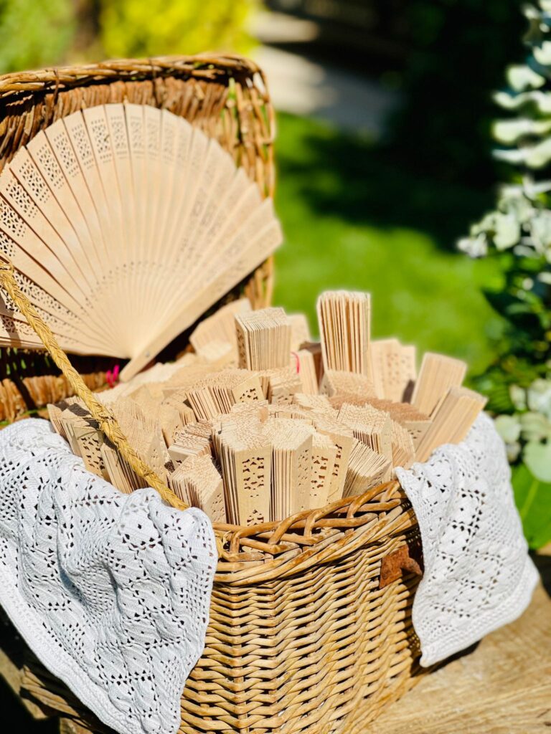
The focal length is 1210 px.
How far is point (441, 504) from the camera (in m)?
1.096
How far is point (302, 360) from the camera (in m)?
1.266
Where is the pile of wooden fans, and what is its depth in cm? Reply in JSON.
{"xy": [278, 411], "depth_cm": 113.0}
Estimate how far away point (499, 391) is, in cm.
147.2
